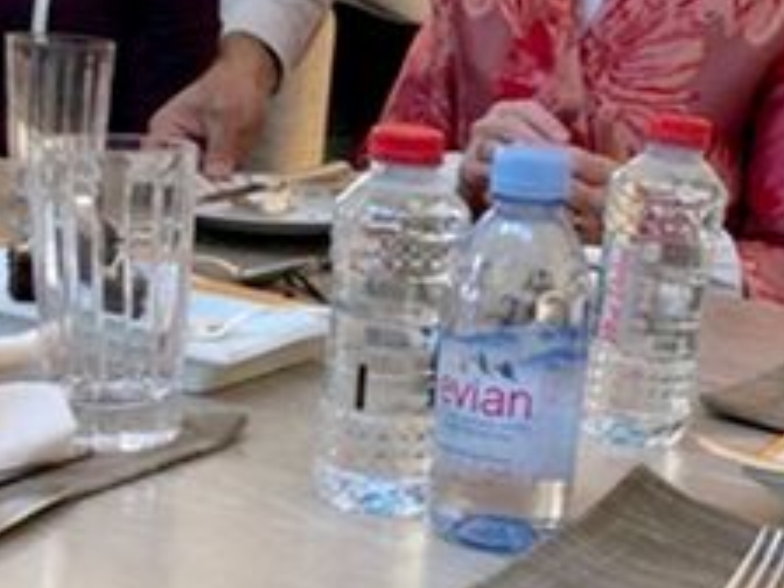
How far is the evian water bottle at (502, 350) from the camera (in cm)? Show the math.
Endpoints: (530, 143), (499, 555)
True span ≈ 17.5 cm
Span in the image = √((530 − 499)² + (555 − 143)²) = 413 px
Focal length ≈ 1750 px
Distance from the camera = focal length × true span / span in the image = 1750 × 17.5 / 413 = 74.2 cm
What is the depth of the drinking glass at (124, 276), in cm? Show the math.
Endpoints: (113, 142), (113, 451)
True span ≈ 14.8 cm
Span in the image = 451 − 142 = 309 px
Distance from the camera = focal length × true span / span in the image = 1750 × 14.8 / 309 = 83.8 cm
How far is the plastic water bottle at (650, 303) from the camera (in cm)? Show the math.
Endpoints: (675, 113), (642, 453)
True span ≈ 18.8 cm
Span in the image = √((675 − 642)² + (453 − 113)²) = 342 px
Distance from the camera = focal length × true span / span in the image = 1750 × 18.8 / 342 = 96.2 cm
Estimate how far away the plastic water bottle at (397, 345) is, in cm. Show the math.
Endpoints: (419, 124), (360, 514)
True span ≈ 18.2 cm
Span in the image = √((419 − 360)² + (514 − 124)²) = 394 px
Distance from the camera = focal length × true span / span in the image = 1750 × 18.2 / 394 = 80.8 cm
